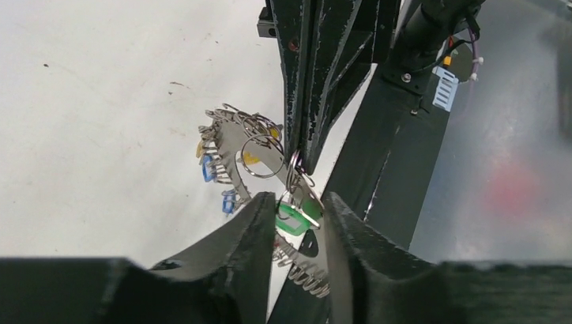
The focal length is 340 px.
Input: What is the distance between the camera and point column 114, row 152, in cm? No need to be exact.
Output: That's 42 cm.
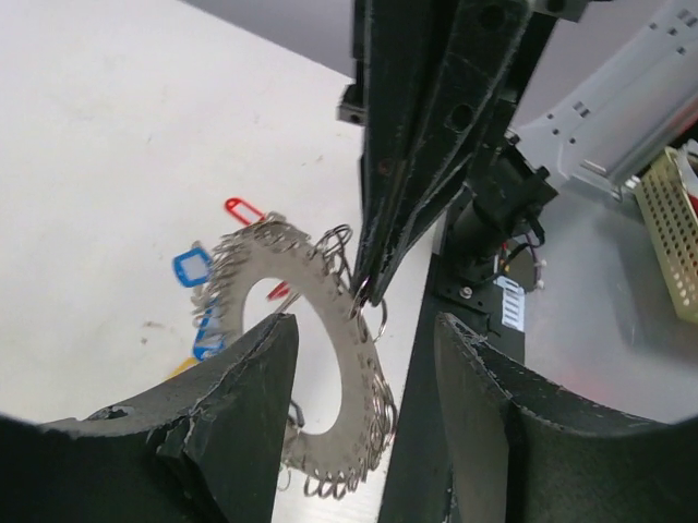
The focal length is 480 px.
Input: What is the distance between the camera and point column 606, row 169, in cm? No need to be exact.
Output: That's 76 cm.
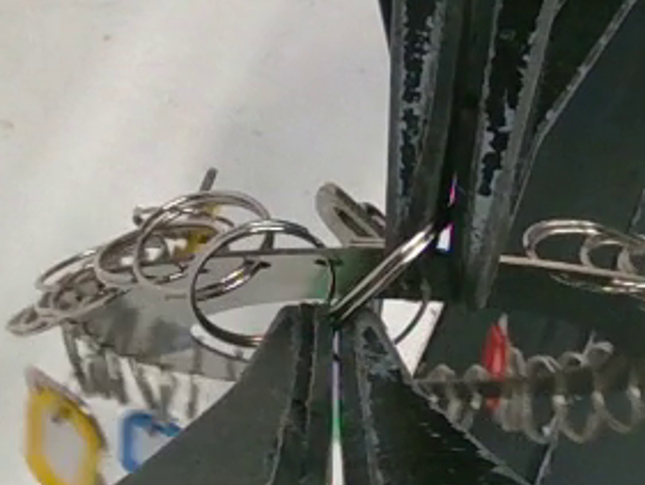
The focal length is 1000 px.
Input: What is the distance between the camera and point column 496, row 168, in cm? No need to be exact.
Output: That's 12 cm.
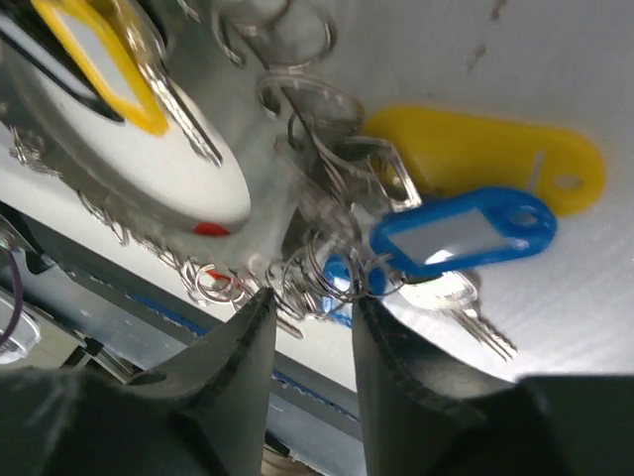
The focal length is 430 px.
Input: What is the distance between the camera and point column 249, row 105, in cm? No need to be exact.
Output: That's 11 cm.
